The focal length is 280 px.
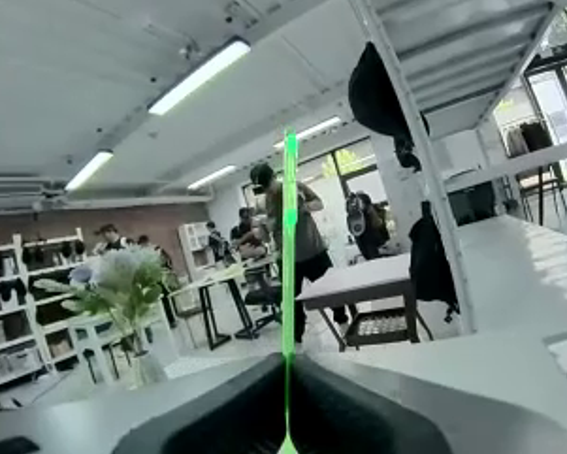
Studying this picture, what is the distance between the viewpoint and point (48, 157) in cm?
353.2

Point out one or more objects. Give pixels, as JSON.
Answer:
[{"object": "thin green star stick", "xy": [291, 291]}]

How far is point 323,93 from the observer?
444.4 centimetres

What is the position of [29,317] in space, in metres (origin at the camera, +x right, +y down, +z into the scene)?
(-3.776, 1.402, 3.329)

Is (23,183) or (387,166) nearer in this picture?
(23,183)

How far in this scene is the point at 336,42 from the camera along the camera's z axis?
312.3cm

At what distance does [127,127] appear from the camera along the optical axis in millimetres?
3425

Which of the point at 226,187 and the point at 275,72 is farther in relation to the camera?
the point at 226,187

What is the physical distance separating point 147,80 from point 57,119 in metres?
1.294

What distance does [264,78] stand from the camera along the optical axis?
139.22 inches

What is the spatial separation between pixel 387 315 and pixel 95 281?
1798 millimetres

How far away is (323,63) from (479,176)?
3679 millimetres

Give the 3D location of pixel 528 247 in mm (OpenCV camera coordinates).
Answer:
(1231, 120, 1176)

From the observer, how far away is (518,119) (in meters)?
4.339

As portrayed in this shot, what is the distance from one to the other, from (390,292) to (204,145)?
465.2 cm

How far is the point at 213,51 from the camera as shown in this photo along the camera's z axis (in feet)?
7.171

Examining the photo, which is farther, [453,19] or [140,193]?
[140,193]

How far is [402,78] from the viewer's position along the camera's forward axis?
0.571 meters
